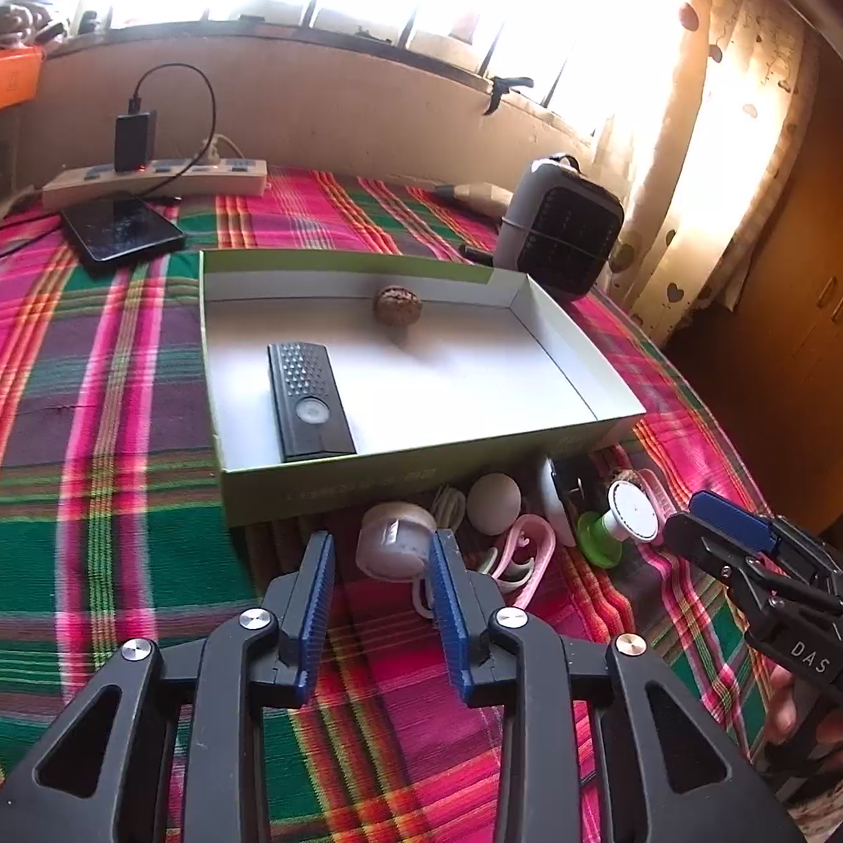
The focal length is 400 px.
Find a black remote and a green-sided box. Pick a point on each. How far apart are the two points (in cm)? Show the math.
Black remote: pixel (310, 414), depth ~ 14.7 cm
Green-sided box: pixel (494, 379), depth ~ 23.9 cm
Gap across the image ~ 10.1 cm
Depth gap = 23.9 - 14.7 = 9.2 cm
Total distance = sqrt(gap across the image**2 + depth gap**2) = sqrt(10.1**2 + 9.2**2) = 13.7 cm
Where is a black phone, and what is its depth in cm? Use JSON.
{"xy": [112, 232], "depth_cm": 22.4}
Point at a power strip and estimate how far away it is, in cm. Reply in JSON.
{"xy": [238, 177], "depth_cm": 32.1}
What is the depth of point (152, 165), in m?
0.305
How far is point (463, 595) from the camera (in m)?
0.086
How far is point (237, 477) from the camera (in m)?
0.112
